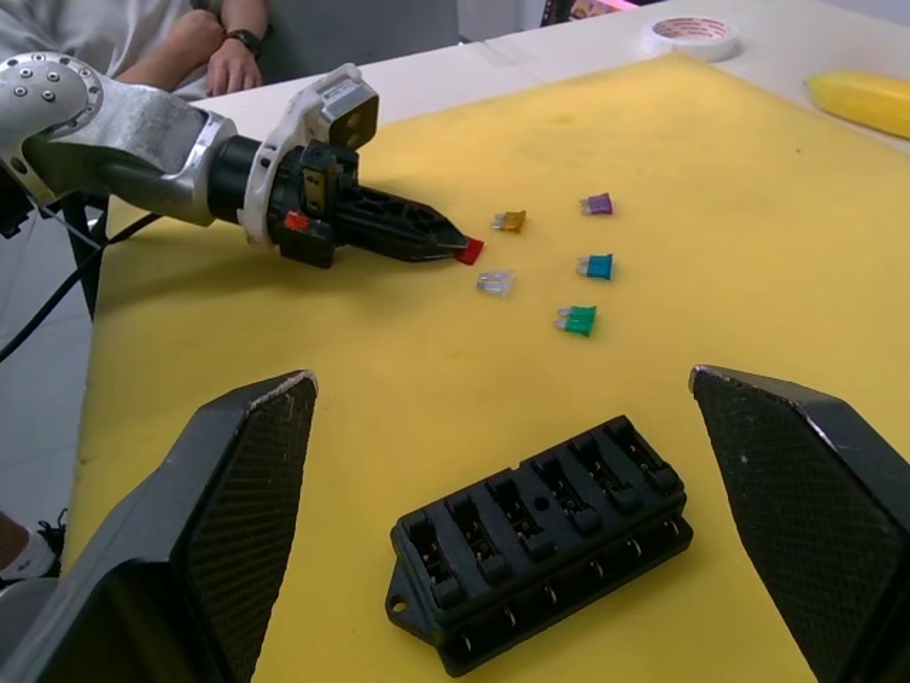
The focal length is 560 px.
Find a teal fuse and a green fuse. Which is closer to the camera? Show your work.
Teal fuse: at (595, 266), depth ≈ 30.2 cm
Green fuse: at (576, 319), depth ≈ 27.3 cm
Comparison: 27.3 < 30.2
Answer: green fuse
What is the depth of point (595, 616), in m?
0.179
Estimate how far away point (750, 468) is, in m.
0.086
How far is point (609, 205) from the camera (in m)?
0.346
